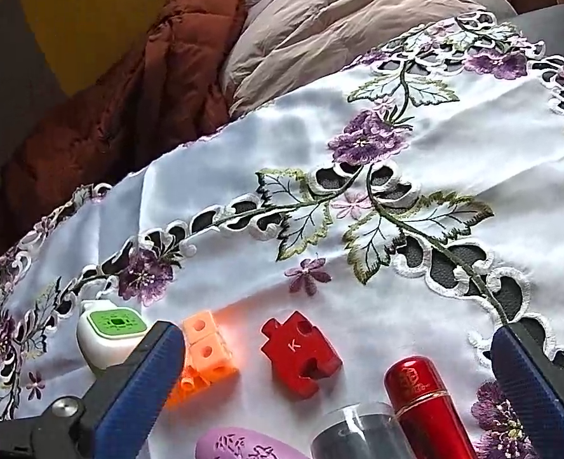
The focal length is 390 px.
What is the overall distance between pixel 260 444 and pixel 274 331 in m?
0.066

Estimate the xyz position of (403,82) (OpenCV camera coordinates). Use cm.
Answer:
(10.6, -13.1, 31.8)

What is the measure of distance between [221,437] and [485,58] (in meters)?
0.363

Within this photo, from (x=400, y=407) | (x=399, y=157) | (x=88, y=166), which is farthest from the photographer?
(x=88, y=166)

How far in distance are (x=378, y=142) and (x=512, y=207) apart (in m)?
0.117

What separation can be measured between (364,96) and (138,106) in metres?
0.406

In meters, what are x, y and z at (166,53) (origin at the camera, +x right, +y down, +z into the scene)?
(-0.190, -0.272, 0.556)

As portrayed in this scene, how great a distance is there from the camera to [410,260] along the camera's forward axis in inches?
8.72

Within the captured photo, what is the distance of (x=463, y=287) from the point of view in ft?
0.645

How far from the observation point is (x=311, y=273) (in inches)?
9.50

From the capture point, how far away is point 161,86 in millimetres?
563

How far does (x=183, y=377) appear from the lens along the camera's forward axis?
214 millimetres

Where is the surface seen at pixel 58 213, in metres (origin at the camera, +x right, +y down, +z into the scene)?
(-0.287, -0.016, 0.441)

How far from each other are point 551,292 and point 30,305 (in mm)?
452

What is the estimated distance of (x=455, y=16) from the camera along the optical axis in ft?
1.285

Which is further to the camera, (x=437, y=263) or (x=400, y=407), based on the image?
(x=437, y=263)

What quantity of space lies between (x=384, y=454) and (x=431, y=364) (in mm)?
53

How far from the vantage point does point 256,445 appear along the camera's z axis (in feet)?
0.556

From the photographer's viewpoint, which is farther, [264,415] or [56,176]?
[56,176]

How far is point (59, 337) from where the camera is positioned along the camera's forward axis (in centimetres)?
29.8

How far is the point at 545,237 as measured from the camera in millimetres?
188

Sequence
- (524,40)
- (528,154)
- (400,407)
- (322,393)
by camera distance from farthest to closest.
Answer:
(524,40) → (528,154) → (322,393) → (400,407)

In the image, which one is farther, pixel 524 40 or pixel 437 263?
pixel 524 40
